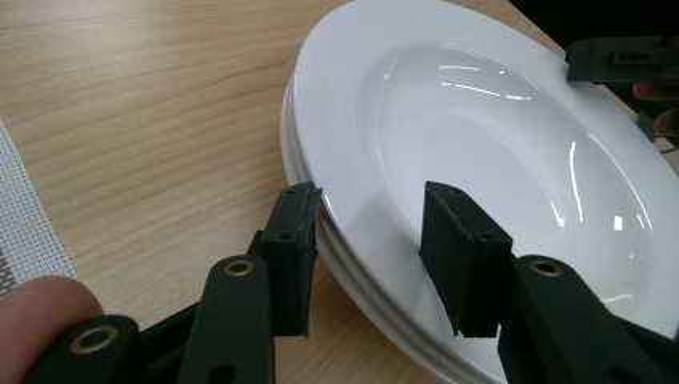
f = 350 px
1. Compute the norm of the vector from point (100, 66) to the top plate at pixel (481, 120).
20.2 centimeters.
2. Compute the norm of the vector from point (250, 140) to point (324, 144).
7.7 centimeters.
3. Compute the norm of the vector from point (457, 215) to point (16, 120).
16.8 centimeters.
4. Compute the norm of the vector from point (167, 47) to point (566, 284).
20.4 centimeters.
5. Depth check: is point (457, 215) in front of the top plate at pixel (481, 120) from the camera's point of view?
Yes.
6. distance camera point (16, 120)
13.6 centimeters.
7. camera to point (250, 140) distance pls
17.2 centimeters.
